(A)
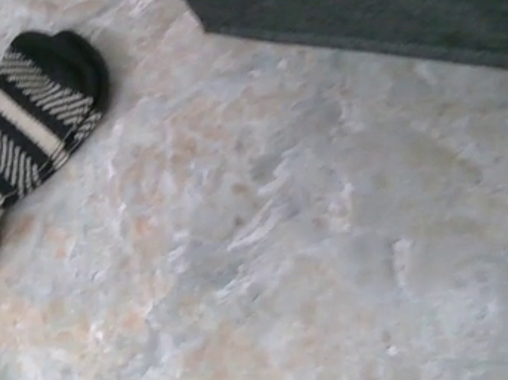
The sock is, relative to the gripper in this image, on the left.
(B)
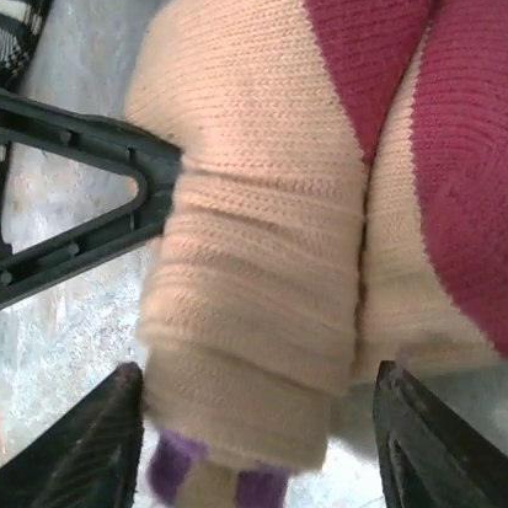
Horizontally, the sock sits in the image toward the right.
